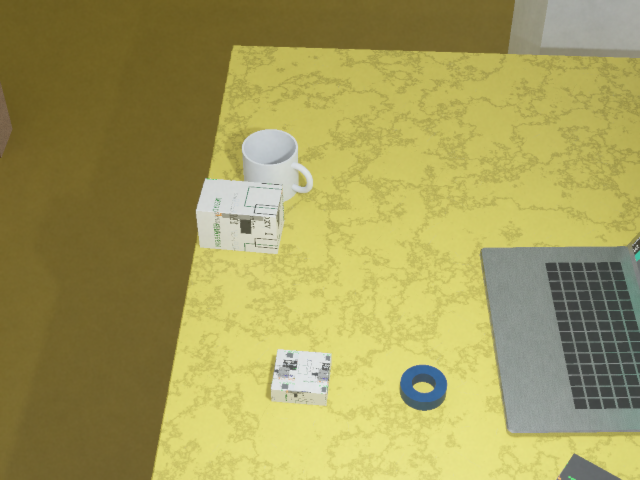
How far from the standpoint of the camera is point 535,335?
5.145ft

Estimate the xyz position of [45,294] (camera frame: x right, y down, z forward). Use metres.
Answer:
(-0.691, 0.137, 2.842)

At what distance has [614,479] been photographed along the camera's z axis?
1.28 meters

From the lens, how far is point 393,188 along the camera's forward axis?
5.896 ft

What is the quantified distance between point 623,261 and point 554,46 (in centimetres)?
71.5

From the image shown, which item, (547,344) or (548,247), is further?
(548,247)

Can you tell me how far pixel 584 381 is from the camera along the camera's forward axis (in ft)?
4.96

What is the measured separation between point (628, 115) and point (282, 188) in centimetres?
64.2

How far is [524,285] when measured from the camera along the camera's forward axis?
163.4 centimetres

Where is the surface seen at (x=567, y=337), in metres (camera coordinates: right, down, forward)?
(0.343, 0.135, 1.564)

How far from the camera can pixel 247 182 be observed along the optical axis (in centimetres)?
169.2

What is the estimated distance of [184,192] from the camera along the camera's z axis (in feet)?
10.18

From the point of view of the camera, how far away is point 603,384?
1.51 metres

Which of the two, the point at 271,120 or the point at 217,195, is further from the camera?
the point at 271,120

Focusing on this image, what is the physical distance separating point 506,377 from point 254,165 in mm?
505

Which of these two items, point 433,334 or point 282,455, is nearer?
point 282,455

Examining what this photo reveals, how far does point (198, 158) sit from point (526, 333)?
178.7 cm

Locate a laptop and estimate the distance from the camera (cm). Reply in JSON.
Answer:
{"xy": [566, 338], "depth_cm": 156.3}

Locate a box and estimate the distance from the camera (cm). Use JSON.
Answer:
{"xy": [301, 377], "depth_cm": 149.9}
